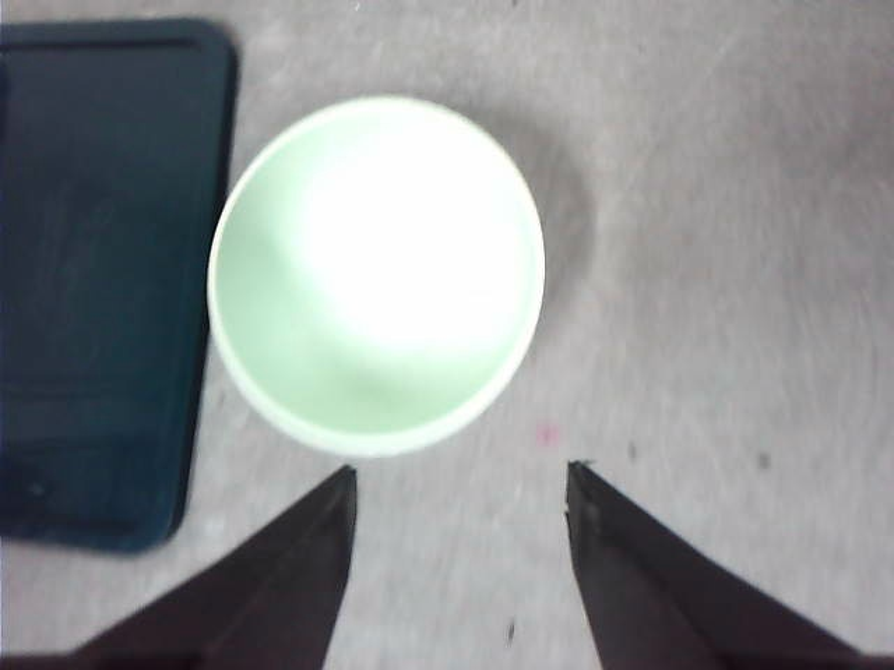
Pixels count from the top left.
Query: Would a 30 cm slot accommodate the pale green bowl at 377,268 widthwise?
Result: Yes.
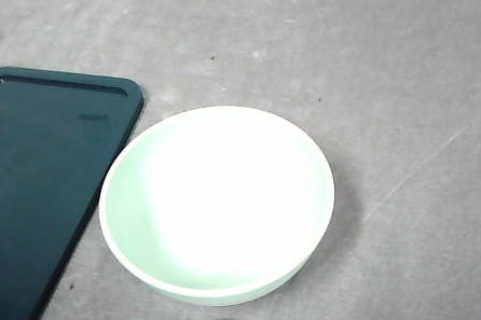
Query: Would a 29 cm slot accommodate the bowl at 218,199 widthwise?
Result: Yes.
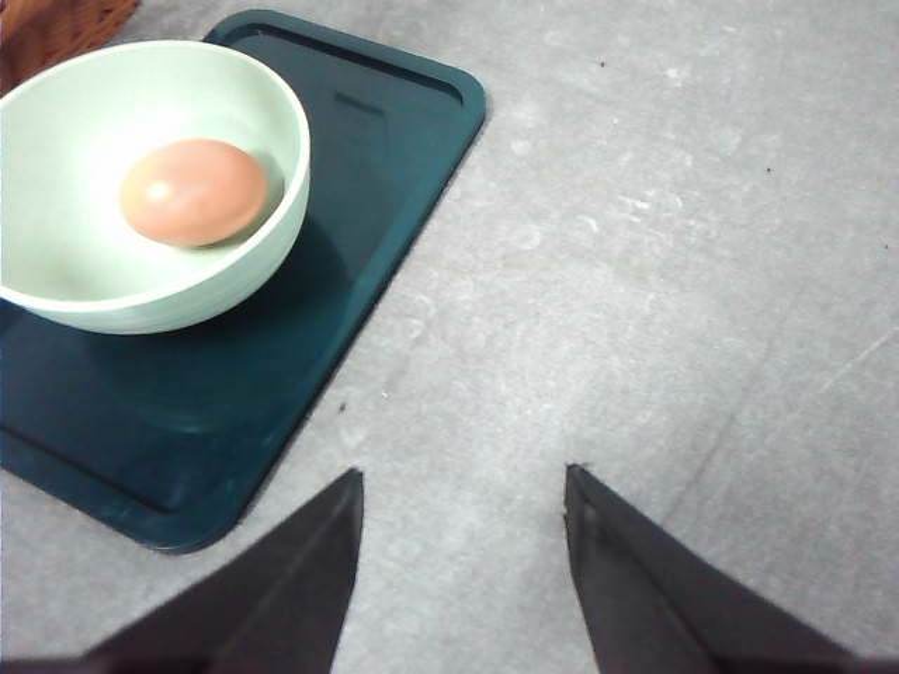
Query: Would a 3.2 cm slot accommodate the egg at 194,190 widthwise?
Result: No.
